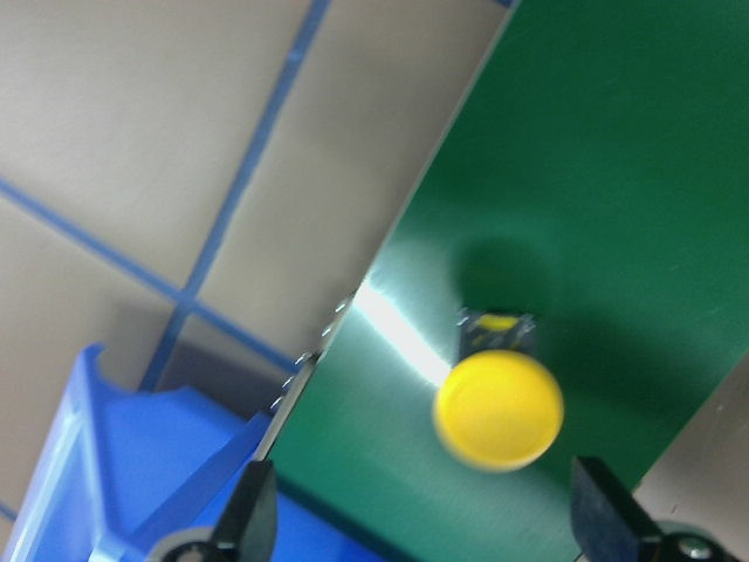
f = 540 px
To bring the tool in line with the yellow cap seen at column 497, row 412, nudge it right.
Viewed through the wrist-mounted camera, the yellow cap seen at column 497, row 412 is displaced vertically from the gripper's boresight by 0.7 cm up.
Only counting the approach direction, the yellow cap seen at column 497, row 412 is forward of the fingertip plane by 3.6 cm.
